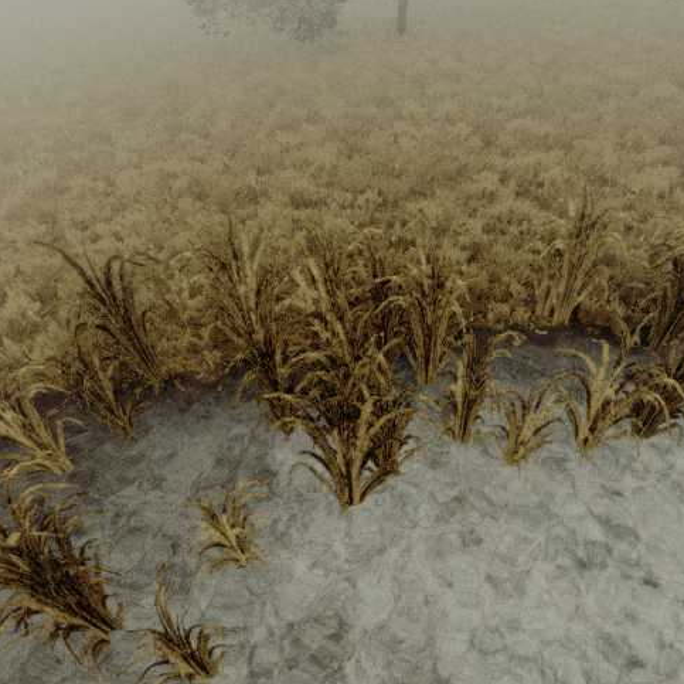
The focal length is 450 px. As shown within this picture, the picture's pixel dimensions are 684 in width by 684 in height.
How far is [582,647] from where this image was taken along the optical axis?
339 cm

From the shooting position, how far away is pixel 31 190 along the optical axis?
912 cm

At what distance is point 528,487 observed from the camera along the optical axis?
4.22m

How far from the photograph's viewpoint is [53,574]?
3.02m

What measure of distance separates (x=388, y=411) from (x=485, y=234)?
13.3ft

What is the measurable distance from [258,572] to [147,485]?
146 centimetres

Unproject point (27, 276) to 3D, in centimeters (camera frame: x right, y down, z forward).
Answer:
(-463, -98, 683)

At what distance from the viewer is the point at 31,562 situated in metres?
2.88

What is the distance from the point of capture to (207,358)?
5614 millimetres

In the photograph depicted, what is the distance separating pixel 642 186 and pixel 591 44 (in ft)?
38.8

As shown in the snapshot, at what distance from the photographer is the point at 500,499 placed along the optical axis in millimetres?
4170

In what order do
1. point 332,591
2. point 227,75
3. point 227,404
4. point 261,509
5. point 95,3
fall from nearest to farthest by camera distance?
point 332,591, point 261,509, point 227,404, point 227,75, point 95,3

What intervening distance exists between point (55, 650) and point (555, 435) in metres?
4.60

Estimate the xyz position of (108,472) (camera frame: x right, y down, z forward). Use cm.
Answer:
(-232, 128, 473)

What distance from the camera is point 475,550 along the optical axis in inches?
153

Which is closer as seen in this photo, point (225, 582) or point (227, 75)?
point (225, 582)

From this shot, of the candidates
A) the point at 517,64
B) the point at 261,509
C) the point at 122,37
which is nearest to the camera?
the point at 261,509

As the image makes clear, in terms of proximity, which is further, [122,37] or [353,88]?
[122,37]

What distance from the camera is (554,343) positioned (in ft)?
17.5

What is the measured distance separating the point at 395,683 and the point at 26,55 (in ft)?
99.2

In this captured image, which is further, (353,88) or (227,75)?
(227,75)

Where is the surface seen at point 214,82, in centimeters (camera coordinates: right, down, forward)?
(-445, -912, 1550)

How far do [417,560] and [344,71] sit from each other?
15.1m
